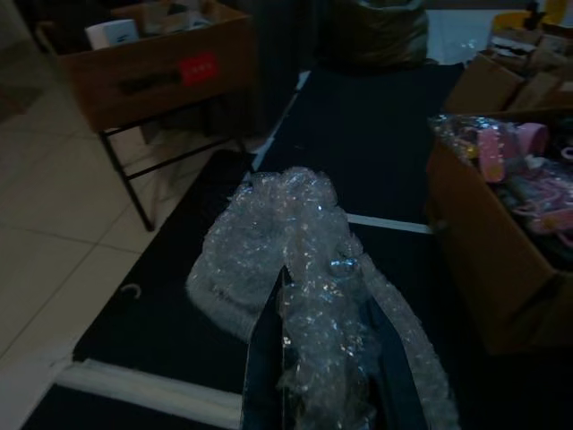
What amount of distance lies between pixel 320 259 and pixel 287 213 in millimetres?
26

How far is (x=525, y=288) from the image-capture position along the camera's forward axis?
62.8 centimetres

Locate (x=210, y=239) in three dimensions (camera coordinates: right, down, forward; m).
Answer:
(-0.027, 0.010, 0.129)

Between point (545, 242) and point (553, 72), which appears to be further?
point (553, 72)

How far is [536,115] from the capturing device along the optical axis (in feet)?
2.919

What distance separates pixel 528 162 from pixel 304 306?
0.849m

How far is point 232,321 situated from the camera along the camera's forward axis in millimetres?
120

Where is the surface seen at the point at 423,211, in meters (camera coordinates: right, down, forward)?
(0.416, 0.000, 1.122)

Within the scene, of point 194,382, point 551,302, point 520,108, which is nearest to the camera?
point 551,302

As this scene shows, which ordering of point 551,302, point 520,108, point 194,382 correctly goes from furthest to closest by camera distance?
1. point 520,108
2. point 194,382
3. point 551,302

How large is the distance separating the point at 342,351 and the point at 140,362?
0.902m

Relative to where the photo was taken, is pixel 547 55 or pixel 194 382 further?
pixel 547 55

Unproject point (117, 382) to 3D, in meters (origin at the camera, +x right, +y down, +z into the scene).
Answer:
(-0.376, 0.377, 0.807)

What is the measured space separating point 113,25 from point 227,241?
0.932 metres

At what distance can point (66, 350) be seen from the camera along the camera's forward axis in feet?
2.930

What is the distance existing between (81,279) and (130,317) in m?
0.245

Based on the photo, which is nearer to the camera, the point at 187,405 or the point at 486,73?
the point at 187,405

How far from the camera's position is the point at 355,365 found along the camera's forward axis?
6.7 centimetres

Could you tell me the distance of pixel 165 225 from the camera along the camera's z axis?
1.173 metres

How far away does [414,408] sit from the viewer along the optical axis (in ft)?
0.209

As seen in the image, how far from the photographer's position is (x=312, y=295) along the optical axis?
3.10 inches

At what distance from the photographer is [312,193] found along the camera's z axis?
0.359ft

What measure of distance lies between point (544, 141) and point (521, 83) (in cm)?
40.5
